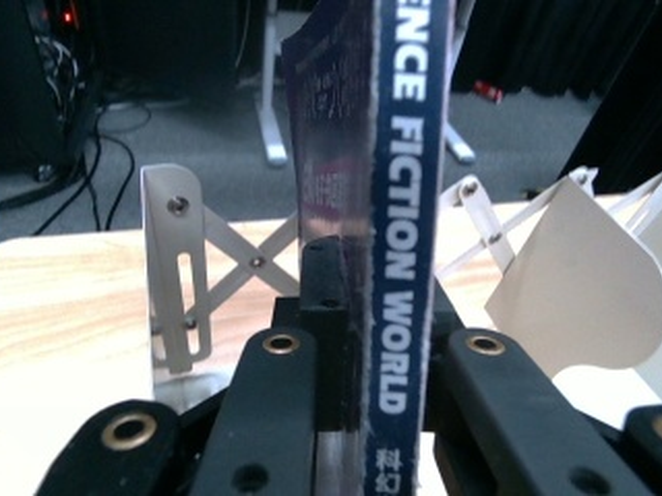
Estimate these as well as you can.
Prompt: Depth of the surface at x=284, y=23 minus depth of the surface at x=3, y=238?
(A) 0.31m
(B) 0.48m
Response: (B)

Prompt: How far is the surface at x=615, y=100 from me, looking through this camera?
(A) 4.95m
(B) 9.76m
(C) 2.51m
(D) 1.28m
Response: (D)

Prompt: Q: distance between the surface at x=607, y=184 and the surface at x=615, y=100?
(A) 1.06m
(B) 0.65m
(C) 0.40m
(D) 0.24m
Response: (D)

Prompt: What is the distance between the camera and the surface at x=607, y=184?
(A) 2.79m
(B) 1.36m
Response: (B)

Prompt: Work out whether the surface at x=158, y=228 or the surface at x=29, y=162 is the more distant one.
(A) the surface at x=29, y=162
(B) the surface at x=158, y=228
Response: (A)

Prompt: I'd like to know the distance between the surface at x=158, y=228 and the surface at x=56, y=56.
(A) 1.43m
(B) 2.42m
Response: (A)

